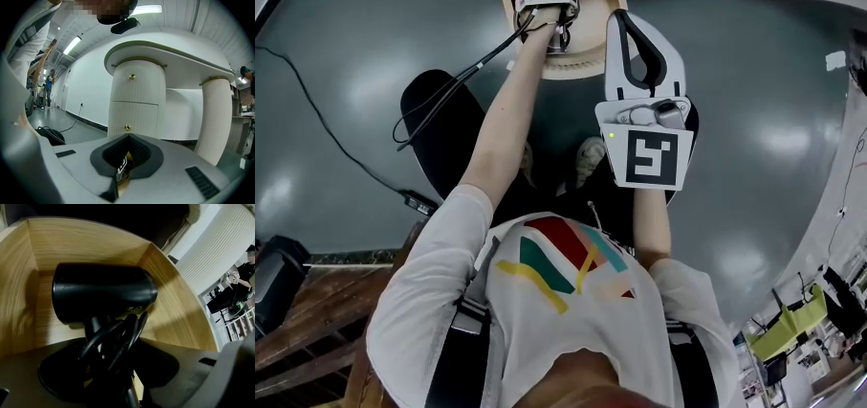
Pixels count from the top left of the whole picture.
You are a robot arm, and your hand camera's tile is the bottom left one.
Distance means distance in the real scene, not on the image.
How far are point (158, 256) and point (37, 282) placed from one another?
206 millimetres

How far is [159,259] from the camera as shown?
0.131m

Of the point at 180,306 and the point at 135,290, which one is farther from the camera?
the point at 180,306

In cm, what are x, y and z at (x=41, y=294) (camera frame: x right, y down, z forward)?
(-13.2, -1.5, 9.0)

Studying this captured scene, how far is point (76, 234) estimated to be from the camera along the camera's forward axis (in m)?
0.073

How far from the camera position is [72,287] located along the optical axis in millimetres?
64

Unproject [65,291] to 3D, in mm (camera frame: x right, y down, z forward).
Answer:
(-54, -12, 62)

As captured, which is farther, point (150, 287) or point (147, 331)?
point (147, 331)

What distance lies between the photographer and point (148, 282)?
0.101 meters

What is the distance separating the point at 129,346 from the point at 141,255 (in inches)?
6.23

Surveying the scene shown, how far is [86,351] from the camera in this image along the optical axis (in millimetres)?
70

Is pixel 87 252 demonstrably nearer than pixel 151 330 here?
Yes

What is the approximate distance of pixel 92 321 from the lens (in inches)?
3.29

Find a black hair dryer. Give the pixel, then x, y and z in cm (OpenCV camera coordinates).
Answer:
(103, 292), at (-2.3, -1.2, 7.9)

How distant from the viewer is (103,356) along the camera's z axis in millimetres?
78

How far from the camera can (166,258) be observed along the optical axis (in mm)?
122
